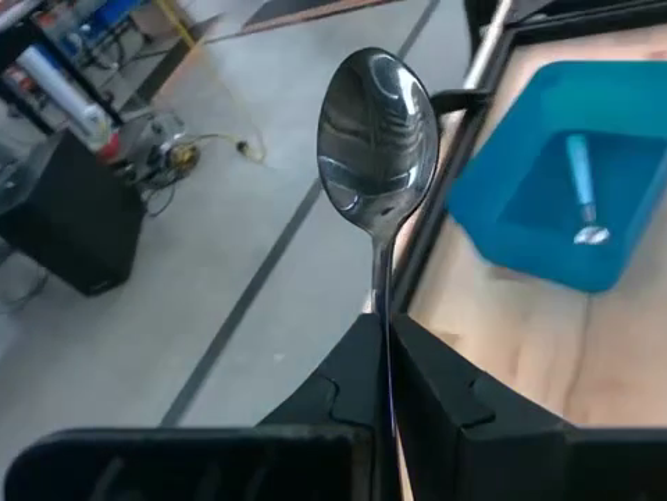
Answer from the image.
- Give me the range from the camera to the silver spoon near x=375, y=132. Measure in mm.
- approx. 103 mm
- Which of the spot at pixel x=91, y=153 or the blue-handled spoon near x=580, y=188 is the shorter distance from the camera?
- the blue-handled spoon near x=580, y=188
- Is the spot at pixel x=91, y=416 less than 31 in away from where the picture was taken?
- nope
